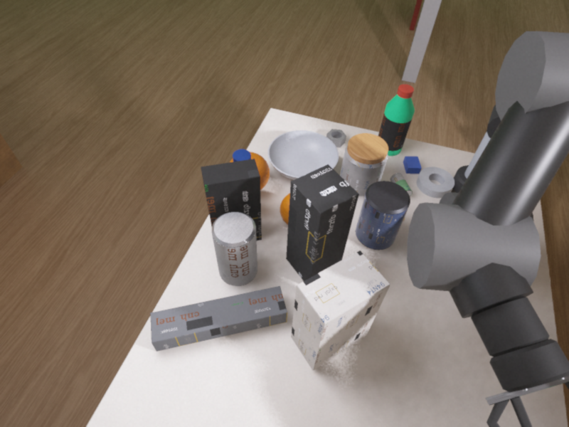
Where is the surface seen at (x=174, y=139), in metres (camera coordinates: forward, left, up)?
(2.116, 0.585, 0.392)

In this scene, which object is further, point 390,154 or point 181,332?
point 390,154

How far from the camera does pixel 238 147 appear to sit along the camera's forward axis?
6.865ft

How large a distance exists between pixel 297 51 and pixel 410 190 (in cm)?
223.0

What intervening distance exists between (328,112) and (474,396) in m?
1.941

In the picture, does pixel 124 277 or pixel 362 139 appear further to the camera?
pixel 124 277

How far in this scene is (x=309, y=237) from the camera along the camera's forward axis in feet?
1.891

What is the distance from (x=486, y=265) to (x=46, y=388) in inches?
56.53

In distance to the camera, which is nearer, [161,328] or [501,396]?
[501,396]

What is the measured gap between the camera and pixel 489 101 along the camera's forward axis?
2.429 meters

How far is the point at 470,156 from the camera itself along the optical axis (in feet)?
2.920

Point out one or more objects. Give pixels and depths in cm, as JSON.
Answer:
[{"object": "can", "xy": [235, 248], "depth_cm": 57.6}, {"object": "box", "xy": [336, 308], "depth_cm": 46.9}, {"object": "bowl", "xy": [301, 153], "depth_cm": 87.4}, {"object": "jar", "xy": [364, 161], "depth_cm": 73.0}]

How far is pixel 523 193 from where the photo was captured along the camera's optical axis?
42.6 centimetres

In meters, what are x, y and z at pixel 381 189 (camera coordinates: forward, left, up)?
(0.666, -0.163, 0.040)

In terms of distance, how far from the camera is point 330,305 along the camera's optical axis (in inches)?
18.55

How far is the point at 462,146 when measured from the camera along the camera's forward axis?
2151 millimetres

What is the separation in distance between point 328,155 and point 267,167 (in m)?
0.159

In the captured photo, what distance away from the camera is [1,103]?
2.270 m
